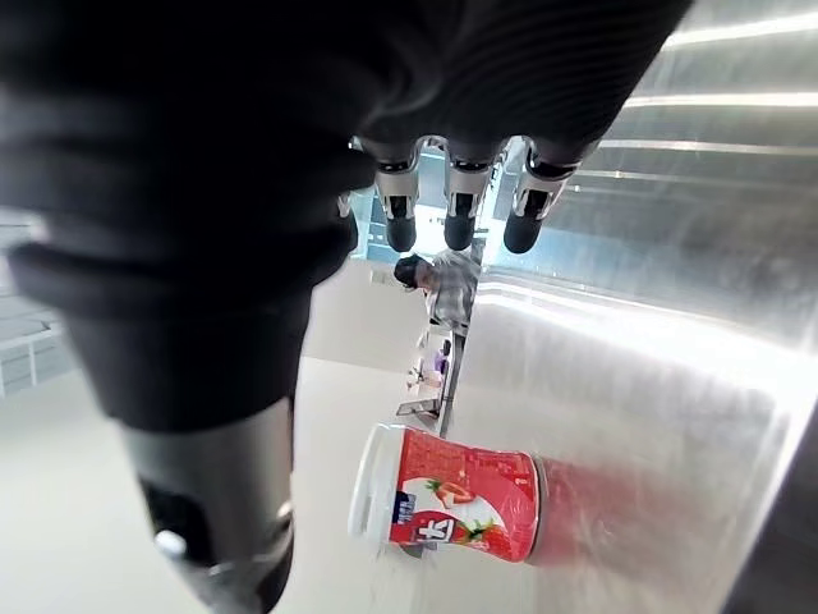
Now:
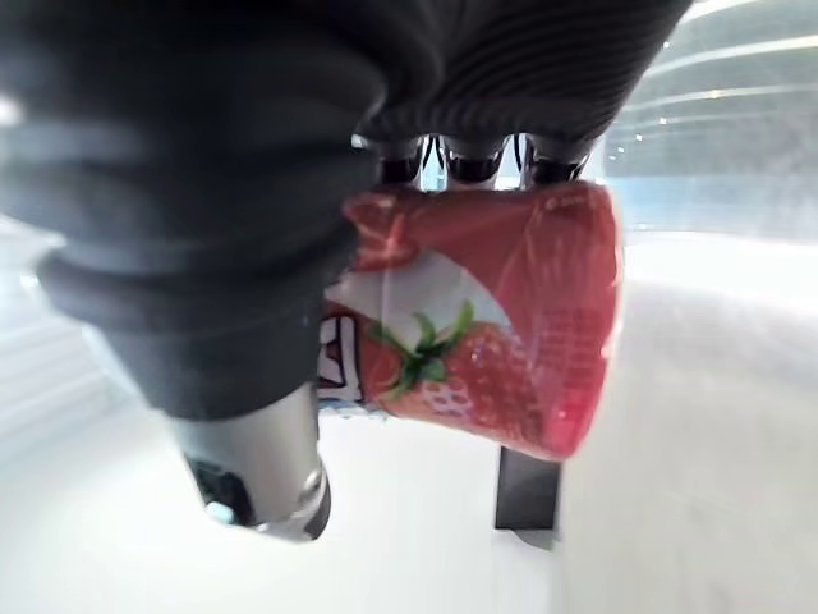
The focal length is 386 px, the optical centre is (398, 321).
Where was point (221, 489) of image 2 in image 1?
on the gripper
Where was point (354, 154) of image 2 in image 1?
on the gripper
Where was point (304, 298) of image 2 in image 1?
on the gripper
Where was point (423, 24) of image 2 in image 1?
on the gripper
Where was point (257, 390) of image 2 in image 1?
on the gripper
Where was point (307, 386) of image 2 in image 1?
on the gripper
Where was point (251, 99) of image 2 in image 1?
on the gripper
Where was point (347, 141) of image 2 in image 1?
on the gripper
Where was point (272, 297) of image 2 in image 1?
on the gripper
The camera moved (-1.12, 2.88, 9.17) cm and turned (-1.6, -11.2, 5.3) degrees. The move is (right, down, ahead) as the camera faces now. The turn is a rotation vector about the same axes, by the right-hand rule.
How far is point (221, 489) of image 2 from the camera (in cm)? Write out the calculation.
Match in image 1: it moves with the camera, so can't triangulate
Depth by eye ~ 7.7 cm
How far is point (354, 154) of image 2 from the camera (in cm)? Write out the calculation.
Match in image 1: it moves with the camera, so can't triangulate
Depth by eye ~ 6.1 cm
